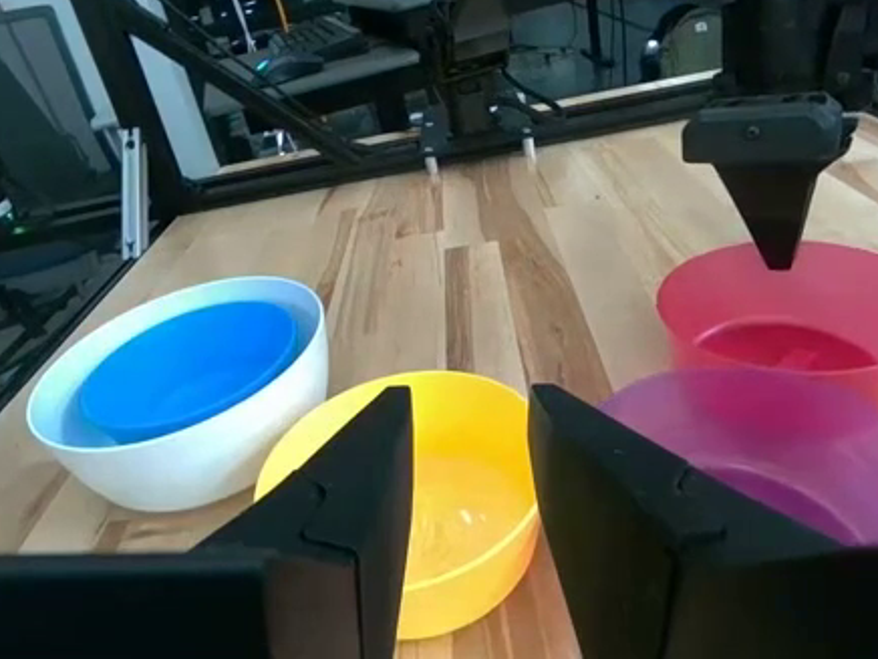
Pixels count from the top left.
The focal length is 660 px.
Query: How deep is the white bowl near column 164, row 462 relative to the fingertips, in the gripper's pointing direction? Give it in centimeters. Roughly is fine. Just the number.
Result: 15
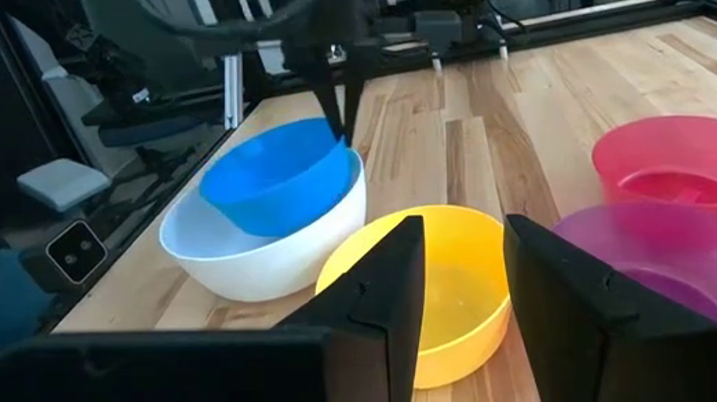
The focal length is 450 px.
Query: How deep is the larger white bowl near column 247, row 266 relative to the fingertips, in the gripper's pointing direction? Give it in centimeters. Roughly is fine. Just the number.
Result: 15
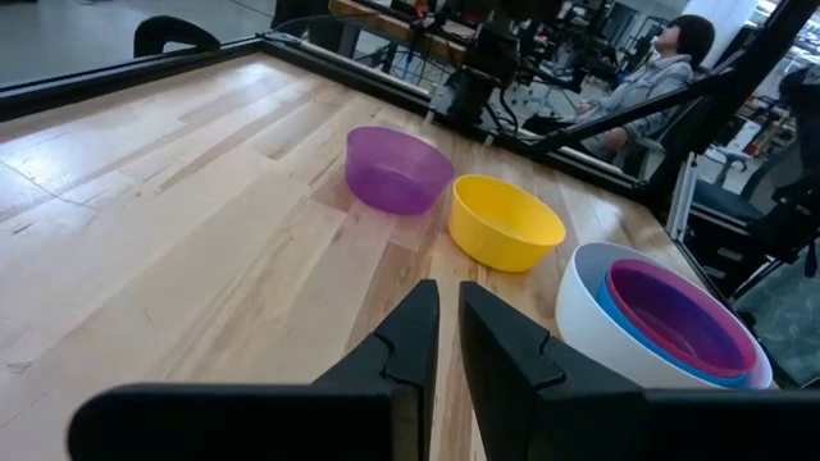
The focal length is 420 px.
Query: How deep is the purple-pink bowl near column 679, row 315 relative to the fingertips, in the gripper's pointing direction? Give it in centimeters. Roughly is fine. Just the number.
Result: 24
